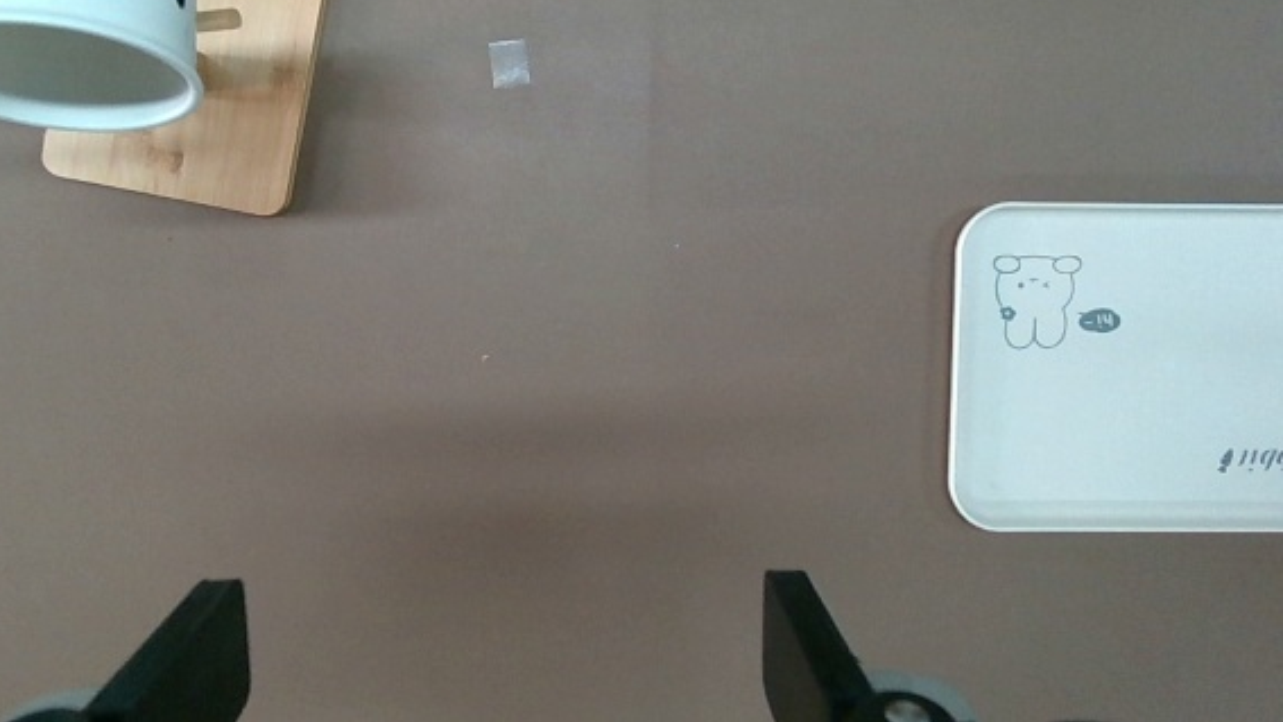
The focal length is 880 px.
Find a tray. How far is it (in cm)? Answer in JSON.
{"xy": [1114, 327], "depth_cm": 58.1}
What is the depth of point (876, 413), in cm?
58.5
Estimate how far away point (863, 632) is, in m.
0.591
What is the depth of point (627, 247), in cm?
57.9
